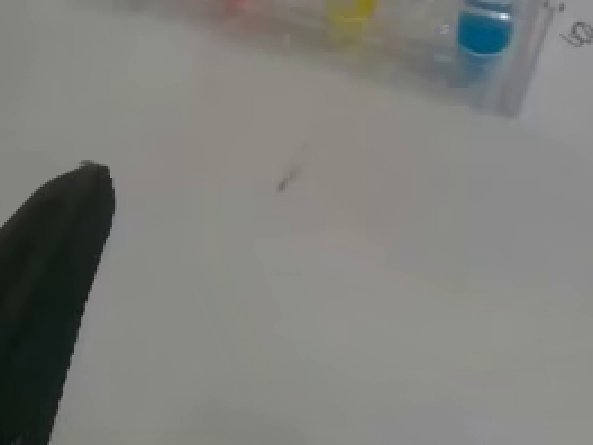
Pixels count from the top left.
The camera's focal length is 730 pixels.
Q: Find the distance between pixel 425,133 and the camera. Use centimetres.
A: 38.2 cm.
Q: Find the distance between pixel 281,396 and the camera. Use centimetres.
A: 32.8 cm.
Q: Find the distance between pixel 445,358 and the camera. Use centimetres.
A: 32.8 cm.
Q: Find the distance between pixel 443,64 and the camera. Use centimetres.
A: 40.0 cm.
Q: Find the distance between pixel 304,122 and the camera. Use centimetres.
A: 39.4 cm.
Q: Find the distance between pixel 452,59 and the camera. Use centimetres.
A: 39.9 cm.
